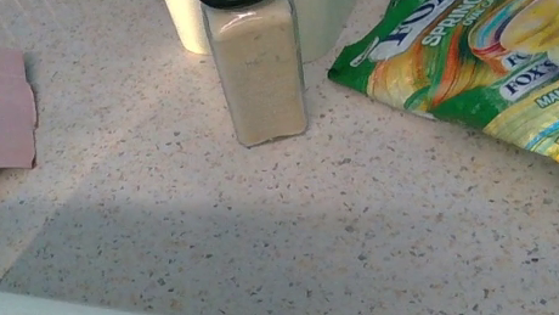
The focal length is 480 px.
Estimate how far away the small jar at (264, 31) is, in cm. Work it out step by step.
Physical size ≈ 4.1 cm
Edge pixels: (210, 45), (296, 24)
Size in pixels = √((296 − 210)² + (45 − 24)²) = 89 px
Depth = focal length × physical size / size in pixels = 480 × 4.1 / 89 = 22.1 cm
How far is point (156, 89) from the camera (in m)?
0.338
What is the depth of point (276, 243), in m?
0.247
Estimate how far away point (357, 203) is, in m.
0.249
